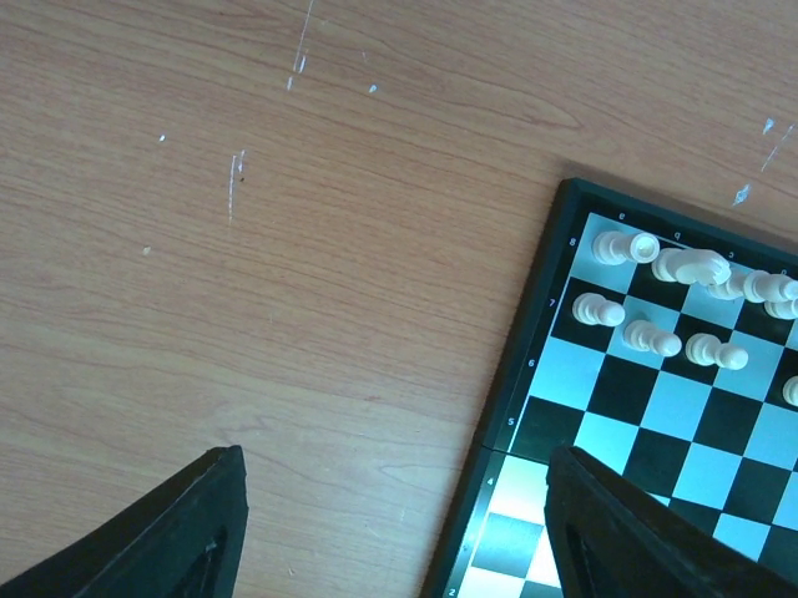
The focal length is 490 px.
the chessboard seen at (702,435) horizontal side vs hand = right
the pawn seen at (594,310) fingertip range = 163 millimetres
the chessboard z-depth = 257 millimetres
